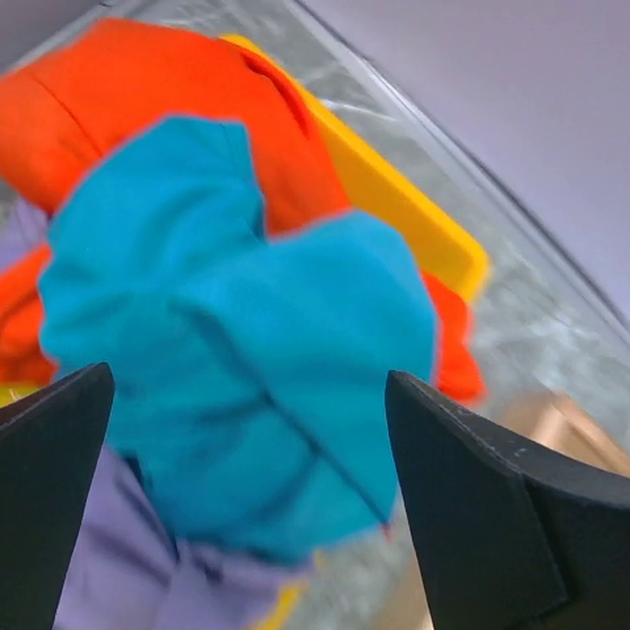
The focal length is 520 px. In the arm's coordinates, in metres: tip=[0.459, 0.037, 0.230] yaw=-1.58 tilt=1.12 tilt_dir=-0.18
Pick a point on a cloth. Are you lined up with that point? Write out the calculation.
Cloth: pixel (251, 347)
Going straight down, the gripper lands at: (199, 393)
Offset right in the picture ≈ 0.014 m
Offset up in the picture ≈ 0.016 m
Picture right, in the arm's axes = (cos(yaw), sin(yaw)) = (cos(-1.58), sin(-1.58)) = (-0.009, -1.000)
Picture up, in the arm's axes = (-sin(yaw), cos(yaw)) = (1.000, -0.009)
Move = offset right × picture right + offset up × picture up = 0.014 × (-0.009, -1.000) + 0.016 × (1.000, -0.009) = (0.016, -0.014) m
Target = tip + move = (0.459, 0.037) + (0.016, -0.014) = (0.475, 0.023) m
Distance to move = √(0.016² + (-0.014)²) = 0.021 m
Lined up (within 0.02 m)? 0.021 ≥ 0.02, so no
